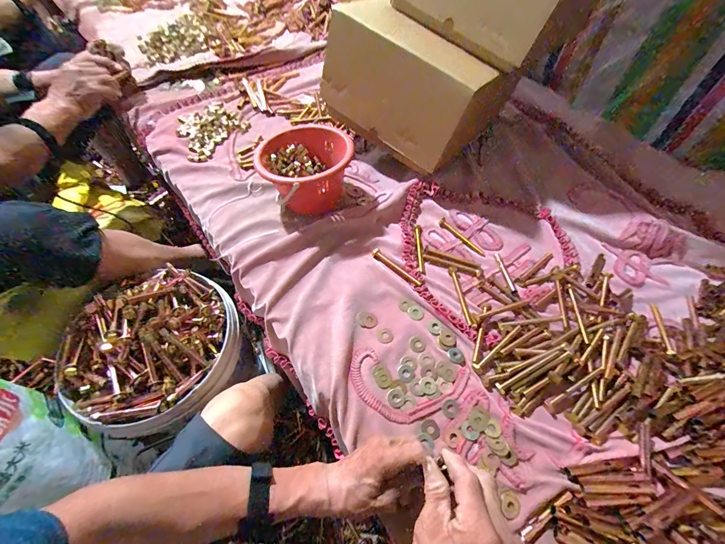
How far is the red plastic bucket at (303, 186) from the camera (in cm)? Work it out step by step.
Edge pixels: (253, 156), (353, 156)
True size ≈ 19.2 cm
Size in pixels = 353 - 253 = 100 px
Focal length ≈ 320 px
Distance = focal length * true size / size in pixels = 320 * 19.2 / 100 = 61.4 cm
